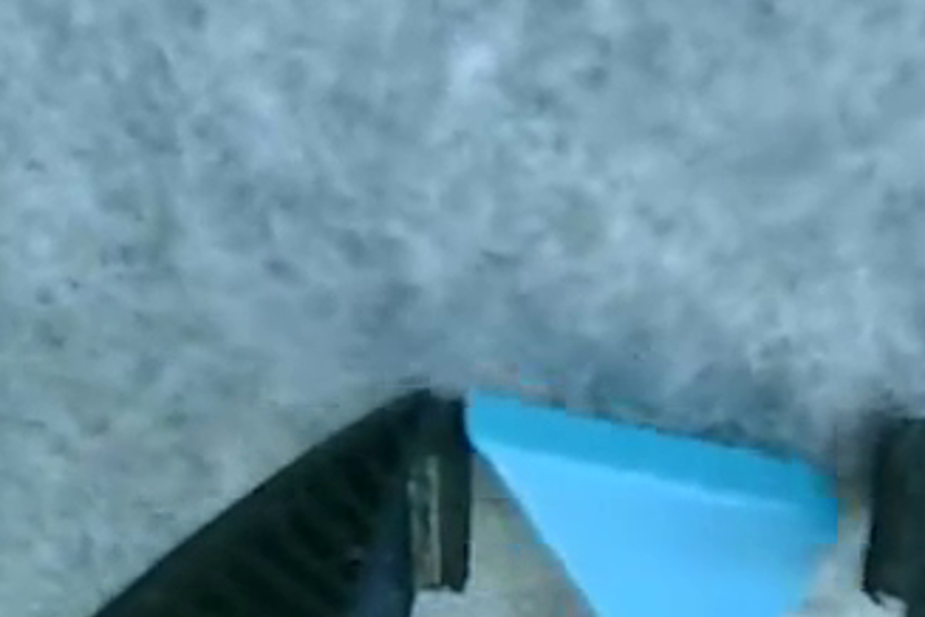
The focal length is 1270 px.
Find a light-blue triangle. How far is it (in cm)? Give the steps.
Pixel: (694, 541)
Edges: (584, 592), (778, 459)
Size in the image = sqrt((778 - 584)**2 + (592 - 459)**2) = 235 px
True size ~ 2.1 cm
Distance = focal length * true size / size in the image = 1270 * 2.1 / 235 = 11.3 cm
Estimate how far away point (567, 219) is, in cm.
10.7
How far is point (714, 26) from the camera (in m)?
0.099
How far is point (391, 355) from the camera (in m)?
0.113
